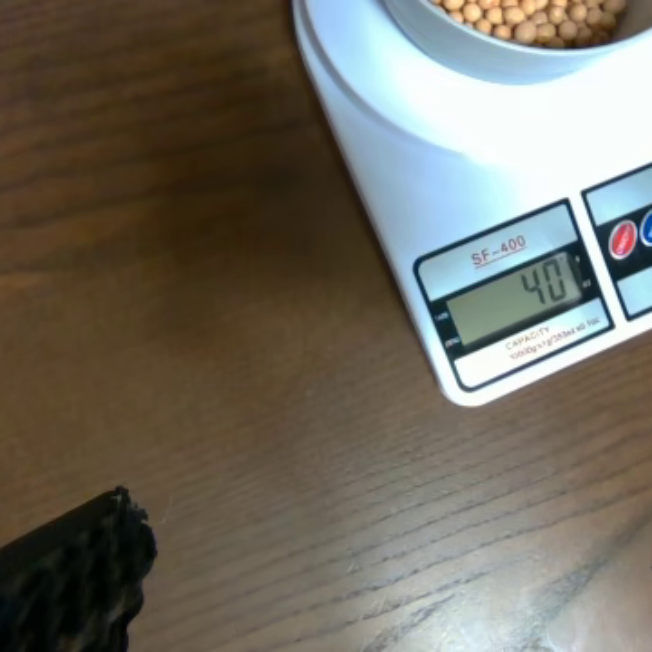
**Need the left-right offset of the scale at pixel (558, 191) wrt the fingertips. Report lengths in m. Use signs: + is right.**
+0.059

**How far should the hand move laterally to line up with the bowl at pixel (502, 62), in m? Positive means right.**
+0.029

**What distance along the pointing axis separates the jaws from the bowl at pixel (502, 62), in m?**
0.119

**Forward gap along the approach axis between gripper tips and the scale at pixel (558, 191), in m?**
0.158

**Which vertical way does the arm shift, in its camera's picture, to aim straight at the bowl at pixel (502, 62)?**
up

